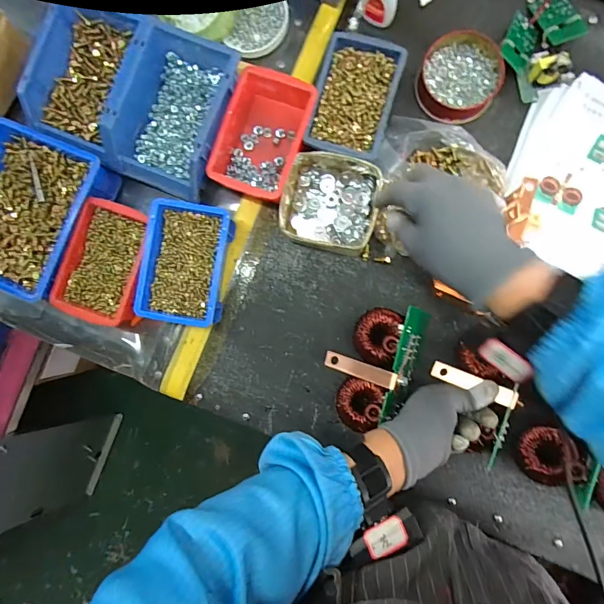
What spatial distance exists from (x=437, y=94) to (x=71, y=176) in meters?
0.483

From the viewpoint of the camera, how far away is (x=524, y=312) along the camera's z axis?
0.903 feet

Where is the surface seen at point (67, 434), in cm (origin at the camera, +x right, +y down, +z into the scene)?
(-69.9, 39.5, 112.3)

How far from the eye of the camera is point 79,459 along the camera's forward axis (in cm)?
117.8

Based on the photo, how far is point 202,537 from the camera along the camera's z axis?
0.253 metres

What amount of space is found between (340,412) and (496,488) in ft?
0.735

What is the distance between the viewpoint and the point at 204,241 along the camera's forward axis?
18.63 inches

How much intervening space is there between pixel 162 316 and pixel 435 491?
0.407m

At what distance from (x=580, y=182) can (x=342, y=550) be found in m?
0.509

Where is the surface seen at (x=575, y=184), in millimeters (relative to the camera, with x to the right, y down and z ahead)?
(349, -149, 481)

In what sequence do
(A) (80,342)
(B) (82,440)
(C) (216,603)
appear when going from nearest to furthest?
(C) (216,603)
(A) (80,342)
(B) (82,440)

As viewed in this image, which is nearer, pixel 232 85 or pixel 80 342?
pixel 232 85

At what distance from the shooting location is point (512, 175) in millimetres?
488

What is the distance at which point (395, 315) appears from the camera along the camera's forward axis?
0.456 metres

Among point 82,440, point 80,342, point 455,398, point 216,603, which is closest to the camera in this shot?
point 216,603

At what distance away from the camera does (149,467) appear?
1.245 metres

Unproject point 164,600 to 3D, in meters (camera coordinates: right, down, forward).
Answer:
(-0.075, 0.163, 0.206)

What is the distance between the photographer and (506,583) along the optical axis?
317mm

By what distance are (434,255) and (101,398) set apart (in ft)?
3.902

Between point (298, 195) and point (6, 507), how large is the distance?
1.159 m

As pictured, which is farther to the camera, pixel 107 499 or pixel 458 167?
pixel 107 499

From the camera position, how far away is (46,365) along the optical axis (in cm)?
98.3

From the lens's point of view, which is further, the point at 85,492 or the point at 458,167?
the point at 85,492
